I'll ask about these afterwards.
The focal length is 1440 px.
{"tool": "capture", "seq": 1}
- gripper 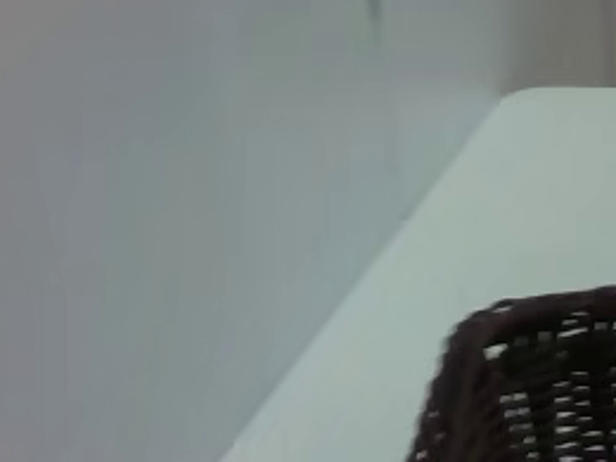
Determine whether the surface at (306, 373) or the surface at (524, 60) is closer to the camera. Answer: The surface at (306, 373)
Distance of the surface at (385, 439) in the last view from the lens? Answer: 70.9 cm
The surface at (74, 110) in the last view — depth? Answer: 59.3 cm
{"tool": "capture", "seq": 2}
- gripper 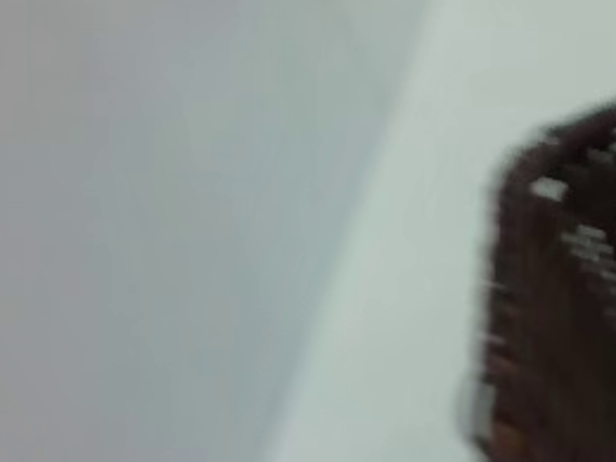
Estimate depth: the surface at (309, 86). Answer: 63.9 cm
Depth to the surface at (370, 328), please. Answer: 56.8 cm
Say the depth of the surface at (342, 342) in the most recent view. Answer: 57.4 cm
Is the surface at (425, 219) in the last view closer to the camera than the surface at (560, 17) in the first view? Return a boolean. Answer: True
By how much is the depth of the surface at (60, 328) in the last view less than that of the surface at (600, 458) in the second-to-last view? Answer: 14.0 cm
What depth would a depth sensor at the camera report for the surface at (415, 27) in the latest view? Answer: 76.3 cm
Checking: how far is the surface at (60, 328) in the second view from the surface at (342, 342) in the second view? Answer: 15.2 cm
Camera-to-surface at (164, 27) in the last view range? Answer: 53.9 cm
